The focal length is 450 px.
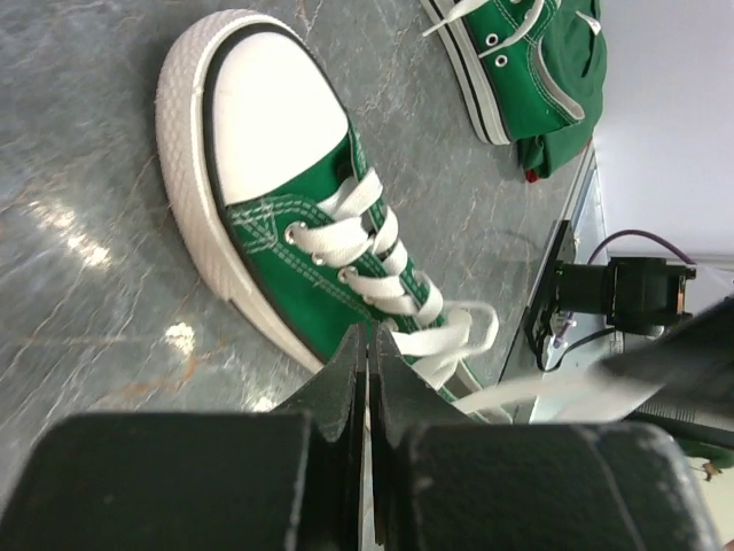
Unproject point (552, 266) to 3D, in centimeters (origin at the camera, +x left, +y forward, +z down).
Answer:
(-22.8, 57.1, -1.3)

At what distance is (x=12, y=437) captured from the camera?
138mm

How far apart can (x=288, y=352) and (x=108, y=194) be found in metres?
0.10

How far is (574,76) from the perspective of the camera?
49.2 cm

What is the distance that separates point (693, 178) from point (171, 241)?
80.7 cm

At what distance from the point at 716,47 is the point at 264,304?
0.69 meters

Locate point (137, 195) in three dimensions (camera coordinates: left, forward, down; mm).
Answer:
(87, 164, -30)

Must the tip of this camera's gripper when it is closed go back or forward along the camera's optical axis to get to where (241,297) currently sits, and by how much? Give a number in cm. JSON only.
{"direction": "forward", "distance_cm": 3.3}

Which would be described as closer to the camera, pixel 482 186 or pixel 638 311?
pixel 482 186

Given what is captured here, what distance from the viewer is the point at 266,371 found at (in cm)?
21.8

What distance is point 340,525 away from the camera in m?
0.06

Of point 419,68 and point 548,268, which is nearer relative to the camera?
point 419,68

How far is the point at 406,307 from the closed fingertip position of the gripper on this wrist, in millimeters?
52

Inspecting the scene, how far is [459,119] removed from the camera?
36.0 cm

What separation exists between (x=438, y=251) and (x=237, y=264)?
203mm

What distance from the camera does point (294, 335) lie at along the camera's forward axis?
0.650 feet

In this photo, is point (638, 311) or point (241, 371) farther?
point (638, 311)

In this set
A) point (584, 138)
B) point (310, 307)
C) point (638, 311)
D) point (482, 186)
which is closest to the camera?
point (310, 307)

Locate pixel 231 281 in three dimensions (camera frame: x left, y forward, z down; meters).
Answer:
(0.056, 0.177, 0.002)

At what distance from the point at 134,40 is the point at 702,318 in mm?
248

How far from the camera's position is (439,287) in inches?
13.91

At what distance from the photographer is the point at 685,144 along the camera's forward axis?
2.224 feet

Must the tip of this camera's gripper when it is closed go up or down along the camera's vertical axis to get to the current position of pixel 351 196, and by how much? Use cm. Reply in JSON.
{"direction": "up", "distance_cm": 5.2}

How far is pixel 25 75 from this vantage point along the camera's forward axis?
0.14m

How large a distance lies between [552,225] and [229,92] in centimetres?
52.3

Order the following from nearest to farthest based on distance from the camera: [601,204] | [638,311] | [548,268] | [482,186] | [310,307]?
[310,307] → [482,186] → [638,311] → [548,268] → [601,204]

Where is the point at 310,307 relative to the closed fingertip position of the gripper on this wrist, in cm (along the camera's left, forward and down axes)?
(2.6, 4.7, -0.6)
